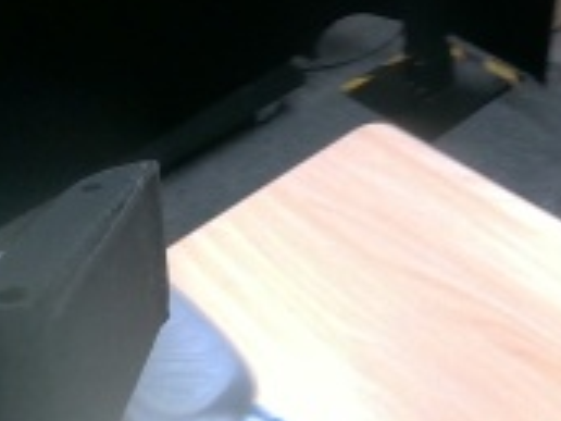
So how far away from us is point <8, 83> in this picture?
1330 millimeters
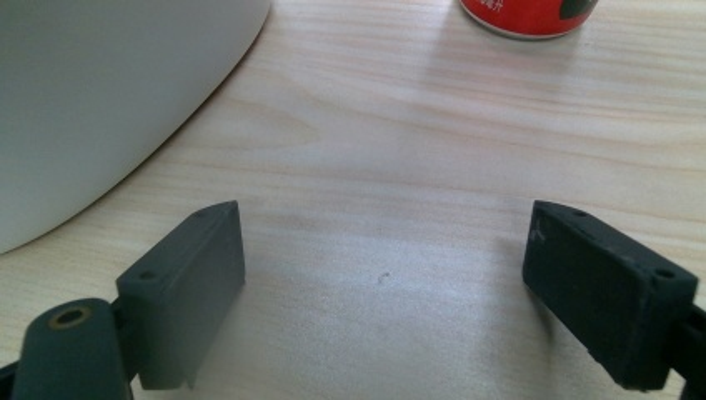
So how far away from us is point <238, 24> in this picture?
148 millimeters
